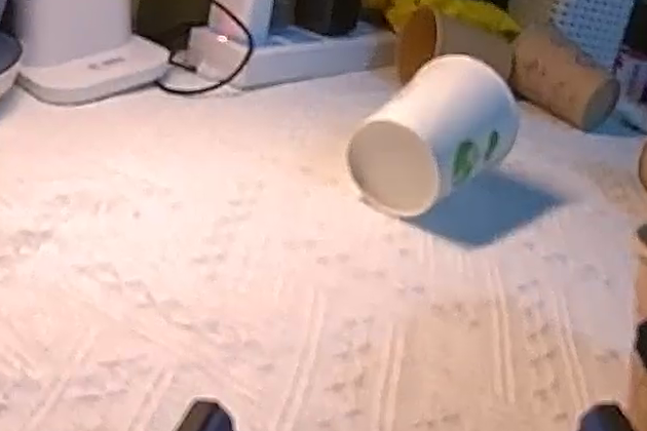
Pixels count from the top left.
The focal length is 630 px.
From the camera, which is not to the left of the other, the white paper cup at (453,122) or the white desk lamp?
the white paper cup

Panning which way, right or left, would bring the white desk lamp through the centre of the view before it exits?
left

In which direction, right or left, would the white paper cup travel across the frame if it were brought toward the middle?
left

